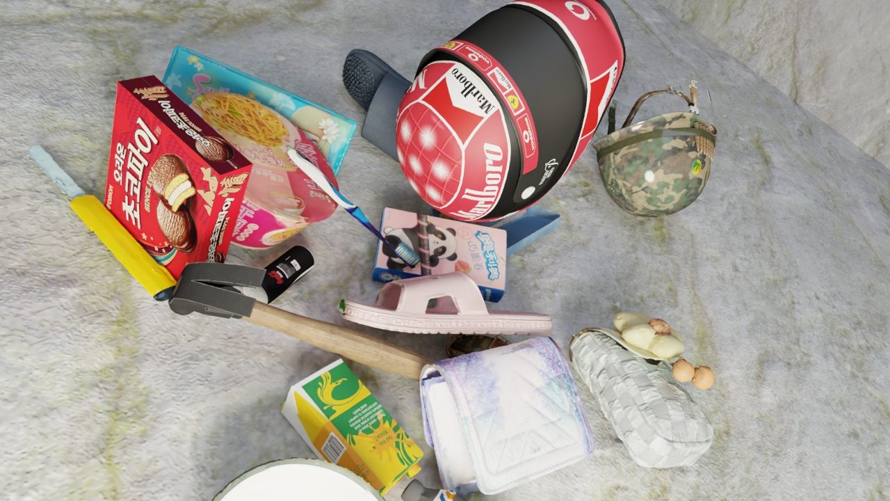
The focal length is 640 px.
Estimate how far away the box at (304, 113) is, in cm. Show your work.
Edges: (167, 66), (348, 149)
True span ≈ 25.5 cm
Apparent span = √((348 - 167)² + (149 - 66)²) = 199 px
Distance = focal length × true span / apparent span = 640 × 25.5 / 199 = 82.0 cm
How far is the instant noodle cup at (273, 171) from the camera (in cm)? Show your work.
Edges: (223, 91), (270, 247)
True span ≈ 17.4 cm
Apparent span = √((270 - 223)² + (247 - 91)²) = 163 px
Distance = focal length × true span / apparent span = 640 × 17.4 / 163 = 68.3 cm
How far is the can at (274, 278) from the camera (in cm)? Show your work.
Edges: (247, 296), (311, 253)
True span ≈ 8.0 cm
Apparent span = √((311 - 247)² + (296 - 253)²) = 77 px
Distance = focal length × true span / apparent span = 640 × 8.0 / 77 = 66.5 cm
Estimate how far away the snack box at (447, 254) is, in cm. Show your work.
Edges: (378, 245), (505, 268)
True span ≈ 15.3 cm
Apparent span = √((505 - 378)² + (268 - 245)²) = 129 px
Distance = focal length × true span / apparent span = 640 × 15.3 / 129 = 75.9 cm
